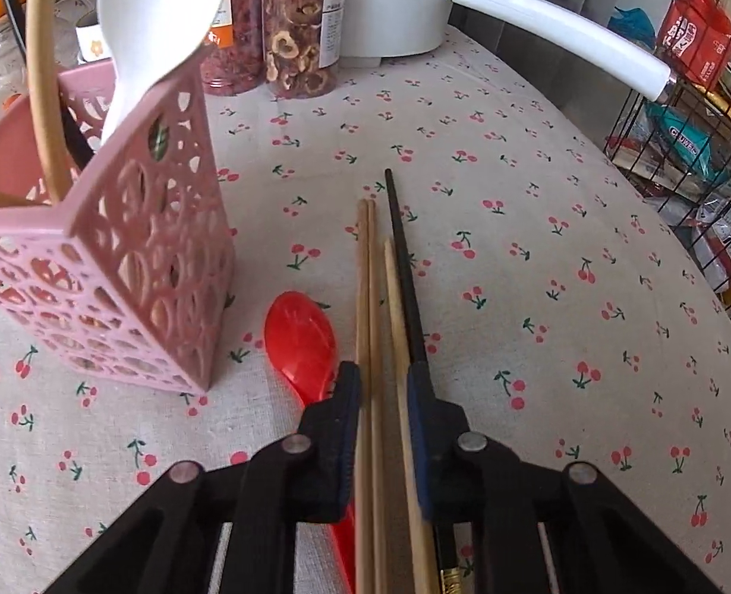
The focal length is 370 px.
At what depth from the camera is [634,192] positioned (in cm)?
22.7

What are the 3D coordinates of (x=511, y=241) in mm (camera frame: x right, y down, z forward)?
(78, -30, 184)

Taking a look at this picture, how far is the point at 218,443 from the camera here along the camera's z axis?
117mm

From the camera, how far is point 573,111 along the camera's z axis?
98.2cm

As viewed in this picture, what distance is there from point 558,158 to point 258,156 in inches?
8.54

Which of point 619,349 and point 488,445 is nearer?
point 488,445

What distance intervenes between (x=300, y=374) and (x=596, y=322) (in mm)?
145

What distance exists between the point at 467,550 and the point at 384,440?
0.172 ft

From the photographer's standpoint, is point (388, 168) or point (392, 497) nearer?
point (392, 497)

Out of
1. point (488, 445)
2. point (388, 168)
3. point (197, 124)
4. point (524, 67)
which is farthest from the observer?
point (524, 67)

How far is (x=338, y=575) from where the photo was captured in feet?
0.314

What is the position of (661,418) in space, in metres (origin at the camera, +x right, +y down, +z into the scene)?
(0.147, 0.063, 0.131)

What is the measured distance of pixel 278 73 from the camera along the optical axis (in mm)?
225

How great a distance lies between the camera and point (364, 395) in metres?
0.126

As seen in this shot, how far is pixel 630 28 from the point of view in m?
1.319

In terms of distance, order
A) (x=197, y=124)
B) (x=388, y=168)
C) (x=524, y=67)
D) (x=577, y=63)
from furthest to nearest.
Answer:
(x=577, y=63) > (x=524, y=67) > (x=388, y=168) > (x=197, y=124)

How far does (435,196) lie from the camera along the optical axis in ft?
0.649

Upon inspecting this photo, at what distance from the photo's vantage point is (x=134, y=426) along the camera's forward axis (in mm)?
115

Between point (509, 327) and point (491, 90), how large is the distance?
0.814 ft

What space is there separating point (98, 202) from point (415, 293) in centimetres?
13.1

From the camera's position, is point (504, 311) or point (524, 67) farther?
point (524, 67)

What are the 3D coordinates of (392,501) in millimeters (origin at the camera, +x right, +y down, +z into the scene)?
(9, 71, 112)

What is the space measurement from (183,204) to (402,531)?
0.413ft
